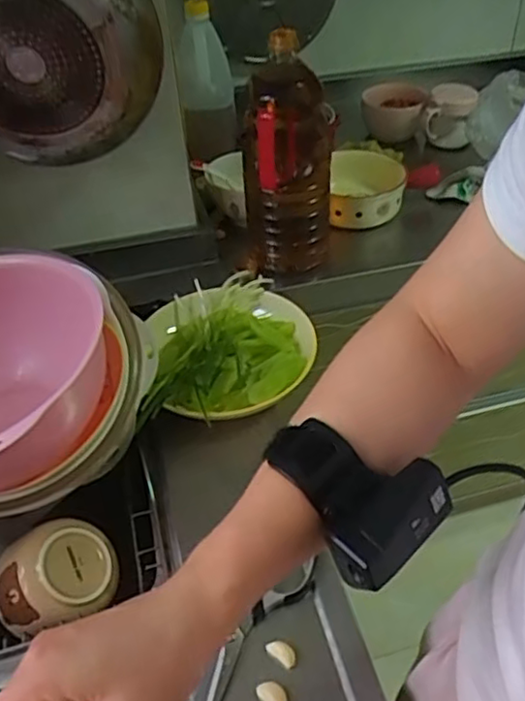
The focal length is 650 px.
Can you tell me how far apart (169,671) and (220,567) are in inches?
1.95

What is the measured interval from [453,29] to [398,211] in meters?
0.526

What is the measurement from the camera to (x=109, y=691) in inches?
10.84

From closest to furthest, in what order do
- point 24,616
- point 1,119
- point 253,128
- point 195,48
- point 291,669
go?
point 291,669 → point 24,616 → point 1,119 → point 253,128 → point 195,48

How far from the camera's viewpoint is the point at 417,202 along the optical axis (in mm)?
957

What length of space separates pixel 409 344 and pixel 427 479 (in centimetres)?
7.5

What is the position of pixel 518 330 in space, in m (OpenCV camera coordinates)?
(0.138, -0.011, 0.345)

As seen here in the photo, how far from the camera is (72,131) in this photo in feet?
2.254

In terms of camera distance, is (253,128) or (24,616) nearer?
(24,616)

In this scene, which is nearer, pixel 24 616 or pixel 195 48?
pixel 24 616

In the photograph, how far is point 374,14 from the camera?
3.778ft

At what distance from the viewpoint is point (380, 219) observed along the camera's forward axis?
0.920 m

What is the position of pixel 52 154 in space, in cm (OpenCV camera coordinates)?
(-22.2, -20.8, 71.1)

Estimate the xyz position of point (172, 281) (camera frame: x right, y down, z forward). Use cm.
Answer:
(-12.1, -9.3, 89.4)

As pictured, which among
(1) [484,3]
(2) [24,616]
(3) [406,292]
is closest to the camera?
(3) [406,292]

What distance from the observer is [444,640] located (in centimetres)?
43.2

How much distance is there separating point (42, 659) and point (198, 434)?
0.392 meters

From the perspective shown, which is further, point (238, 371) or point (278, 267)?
point (278, 267)

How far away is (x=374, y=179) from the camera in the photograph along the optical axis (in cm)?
101.0

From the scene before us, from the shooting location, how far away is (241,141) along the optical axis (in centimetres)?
109.5

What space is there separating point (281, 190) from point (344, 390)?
470mm

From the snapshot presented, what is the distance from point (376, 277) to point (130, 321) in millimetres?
366

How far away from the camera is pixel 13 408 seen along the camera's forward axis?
657 mm
